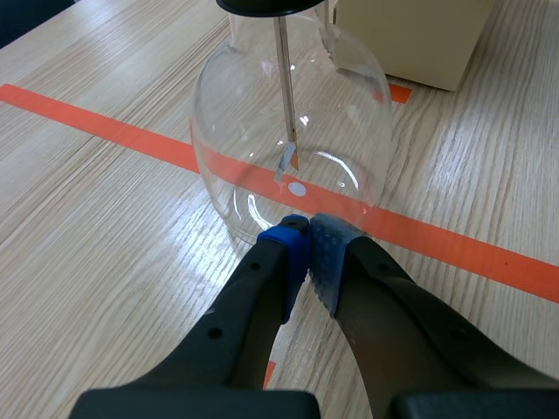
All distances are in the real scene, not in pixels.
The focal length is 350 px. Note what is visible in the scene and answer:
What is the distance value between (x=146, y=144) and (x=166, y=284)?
0.362ft

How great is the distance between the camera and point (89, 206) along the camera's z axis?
0.692ft

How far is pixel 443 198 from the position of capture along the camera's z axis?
0.196 meters

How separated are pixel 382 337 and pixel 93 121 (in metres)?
0.258

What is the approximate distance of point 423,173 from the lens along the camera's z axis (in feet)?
0.682

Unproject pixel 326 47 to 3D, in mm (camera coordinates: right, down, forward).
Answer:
(15, -58, 117)

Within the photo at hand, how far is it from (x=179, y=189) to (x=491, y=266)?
17.9 cm

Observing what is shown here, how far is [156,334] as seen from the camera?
0.164 m

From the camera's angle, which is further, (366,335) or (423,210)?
(423,210)

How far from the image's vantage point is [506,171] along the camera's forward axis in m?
0.203

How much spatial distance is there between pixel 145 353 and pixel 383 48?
0.802 feet

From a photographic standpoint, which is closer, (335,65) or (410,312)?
(410,312)

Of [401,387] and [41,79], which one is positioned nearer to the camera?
[401,387]

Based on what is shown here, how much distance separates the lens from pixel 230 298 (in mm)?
89

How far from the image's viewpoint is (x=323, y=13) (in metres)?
0.108

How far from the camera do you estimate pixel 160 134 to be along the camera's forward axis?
24.2cm

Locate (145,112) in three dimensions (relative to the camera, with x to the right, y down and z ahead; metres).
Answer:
(-0.104, -0.079, 0.258)
